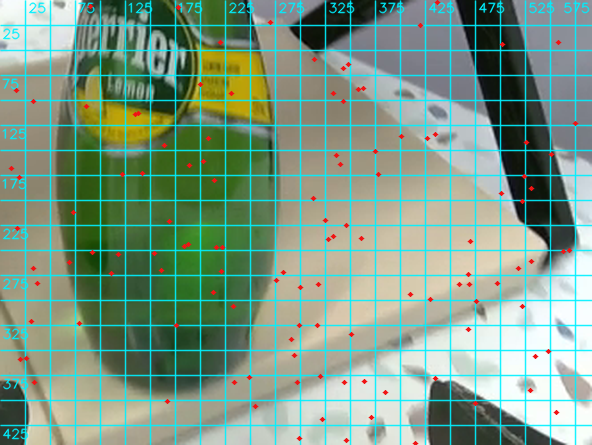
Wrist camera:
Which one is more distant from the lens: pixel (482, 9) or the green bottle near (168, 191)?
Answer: pixel (482, 9)
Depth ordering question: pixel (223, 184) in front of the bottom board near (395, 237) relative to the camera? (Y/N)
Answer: Y
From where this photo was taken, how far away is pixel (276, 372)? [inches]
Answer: 10.3 inches
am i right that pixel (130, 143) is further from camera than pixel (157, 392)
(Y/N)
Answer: N
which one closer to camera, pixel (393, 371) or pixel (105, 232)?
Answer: pixel (105, 232)
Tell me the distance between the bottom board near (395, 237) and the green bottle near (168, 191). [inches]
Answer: 6.3 inches
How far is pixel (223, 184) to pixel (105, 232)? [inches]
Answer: 1.4 inches
